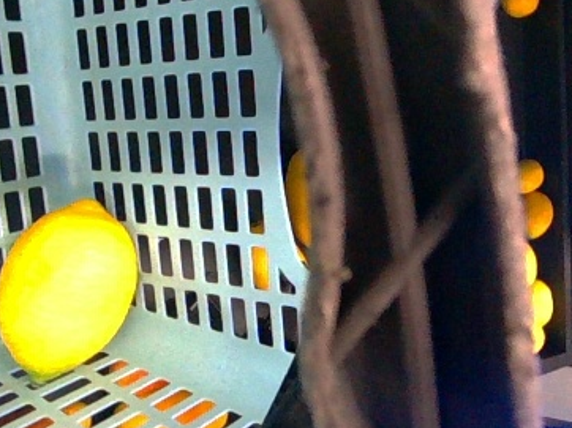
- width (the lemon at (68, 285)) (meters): 0.08
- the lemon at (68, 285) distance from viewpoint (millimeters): 295
